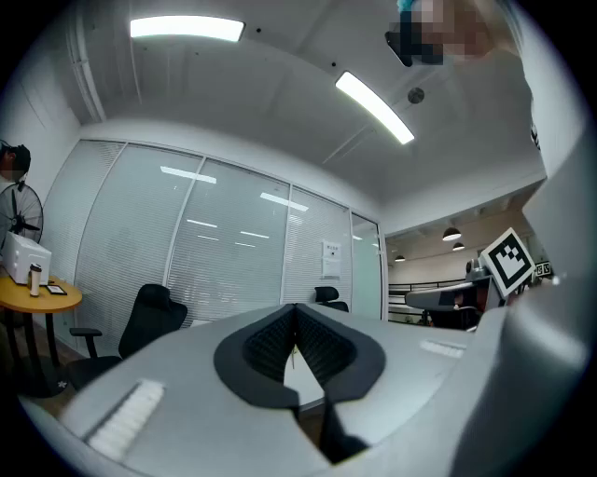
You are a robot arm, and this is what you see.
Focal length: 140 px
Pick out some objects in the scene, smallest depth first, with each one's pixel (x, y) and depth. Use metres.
- black office chair: [326, 295], 1.493 m
- white paper sign: [331, 267], 1.799 m
- white paper sign: [330, 250], 1.859 m

